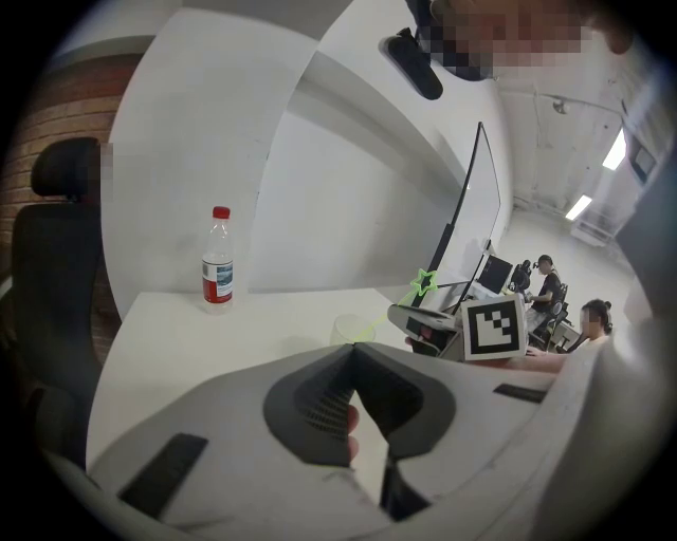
The red cap near [221, 212] and the cup near [349, 330] differ in depth, and the closer of them is the red cap.
Point [413, 323] and point [288, 365] differ in depth, and the closer of them is point [288, 365].
Point [321, 184] and point [354, 258] differ in depth, and the closer of them is point [321, 184].
Point [296, 200] and point [379, 337] differ in depth, and the closer of them is point [379, 337].
Point [296, 127] has a depth from the camera of 0.421 m.
